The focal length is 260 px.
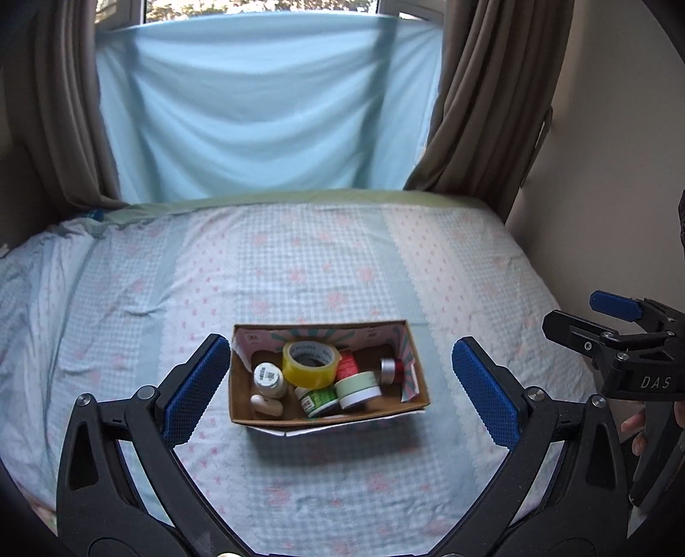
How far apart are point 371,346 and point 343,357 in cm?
7.8

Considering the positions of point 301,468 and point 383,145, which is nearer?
point 301,468

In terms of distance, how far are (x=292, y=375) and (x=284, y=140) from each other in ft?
2.737

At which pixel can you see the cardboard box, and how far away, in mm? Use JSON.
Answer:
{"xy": [326, 418], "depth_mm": 365}

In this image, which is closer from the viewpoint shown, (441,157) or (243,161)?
(441,157)

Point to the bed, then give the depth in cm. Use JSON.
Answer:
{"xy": [129, 300], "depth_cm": 50.2}

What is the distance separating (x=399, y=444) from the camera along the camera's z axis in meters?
0.398

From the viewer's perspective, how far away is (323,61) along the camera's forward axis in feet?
2.311

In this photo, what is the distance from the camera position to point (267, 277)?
613 millimetres

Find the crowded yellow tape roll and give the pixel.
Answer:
(309,364)

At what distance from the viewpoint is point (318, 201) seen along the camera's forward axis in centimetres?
81.5

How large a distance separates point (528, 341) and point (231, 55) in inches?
49.09

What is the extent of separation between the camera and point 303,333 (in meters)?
0.454

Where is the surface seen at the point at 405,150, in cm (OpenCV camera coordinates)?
(26.6, -47.6, 103.0)

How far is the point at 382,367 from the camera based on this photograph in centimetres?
45.2

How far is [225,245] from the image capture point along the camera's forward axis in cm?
66.0

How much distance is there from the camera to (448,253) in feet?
2.411

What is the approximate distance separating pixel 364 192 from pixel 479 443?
80.7cm

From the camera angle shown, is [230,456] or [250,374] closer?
[230,456]

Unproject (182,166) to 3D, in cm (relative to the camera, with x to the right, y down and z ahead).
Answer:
(-64.8, -38.6, 87.6)
